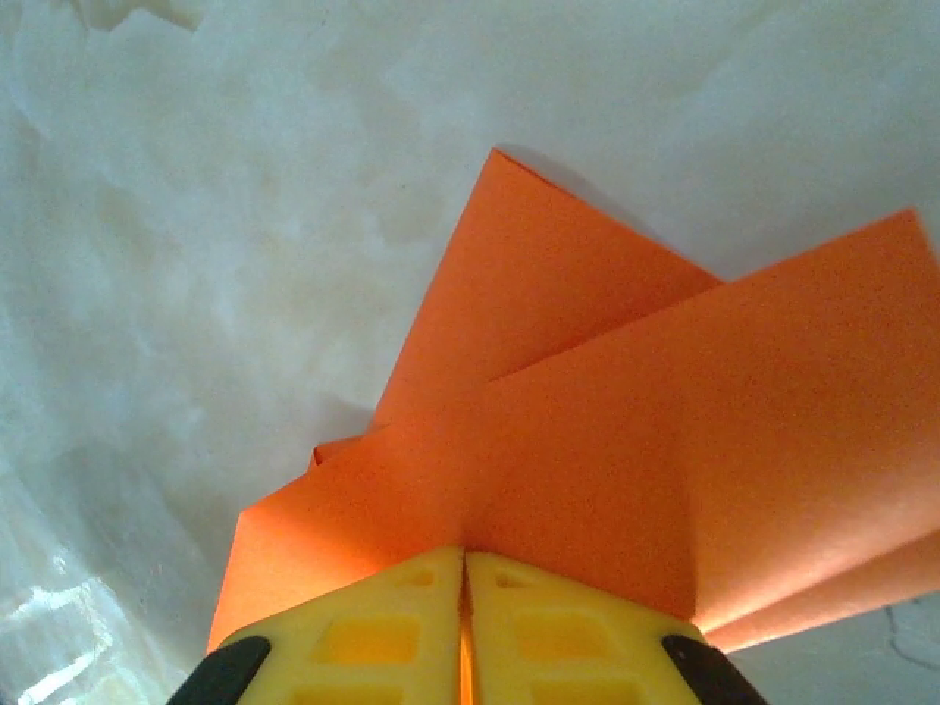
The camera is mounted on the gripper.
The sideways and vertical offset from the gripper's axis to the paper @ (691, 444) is 25 millimeters right and 34 millimeters up.
